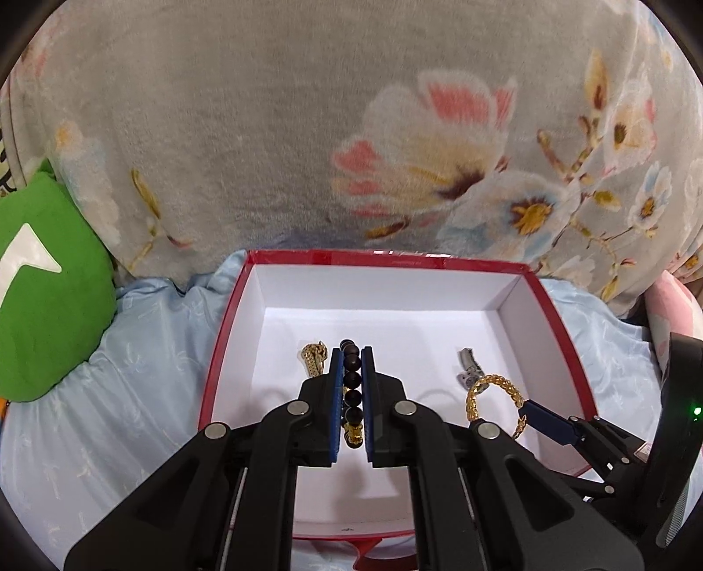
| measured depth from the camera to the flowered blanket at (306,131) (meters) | 0.214 |
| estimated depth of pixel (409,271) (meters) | 0.280 |
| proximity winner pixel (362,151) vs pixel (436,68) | pixel (436,68) |
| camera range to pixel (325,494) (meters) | 0.181 |
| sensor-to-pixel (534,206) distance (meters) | 0.277 |
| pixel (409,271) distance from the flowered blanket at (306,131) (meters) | 0.173 |
